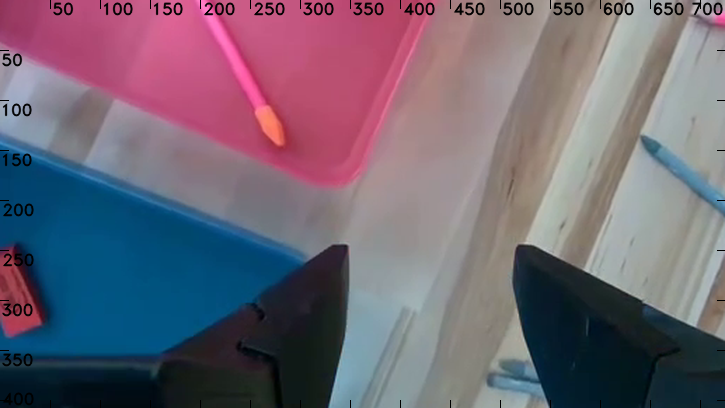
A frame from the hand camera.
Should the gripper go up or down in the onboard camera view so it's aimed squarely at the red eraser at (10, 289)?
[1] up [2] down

[2]

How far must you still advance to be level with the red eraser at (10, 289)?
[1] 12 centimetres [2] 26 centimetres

[1]

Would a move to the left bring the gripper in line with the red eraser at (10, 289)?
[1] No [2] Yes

[2]

